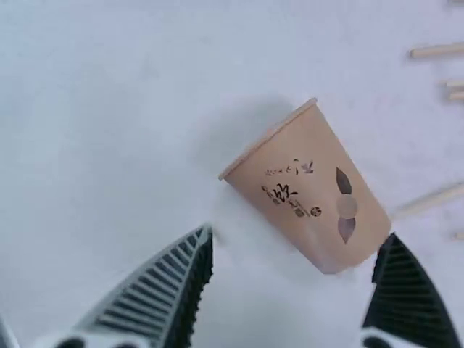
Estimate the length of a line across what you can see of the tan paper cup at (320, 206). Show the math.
Real size ~ 8.8 cm
Edge pixels: (265, 135), (362, 260)
Size in pixels = sqrt((362 - 265)**2 + (260 - 135)**2) = 158 px
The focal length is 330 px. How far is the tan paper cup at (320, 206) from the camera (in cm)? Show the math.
Depth = focal length * real size / size in pixels = 330 * 8.8 / 158 = 18.4 cm
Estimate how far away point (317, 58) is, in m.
0.227
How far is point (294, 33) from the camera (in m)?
0.231
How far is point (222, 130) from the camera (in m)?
0.257
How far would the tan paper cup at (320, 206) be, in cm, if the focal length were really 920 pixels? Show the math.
Depth = focal length * real size / size in pixels = 920 * 8.8 / 158 = 51.2 cm
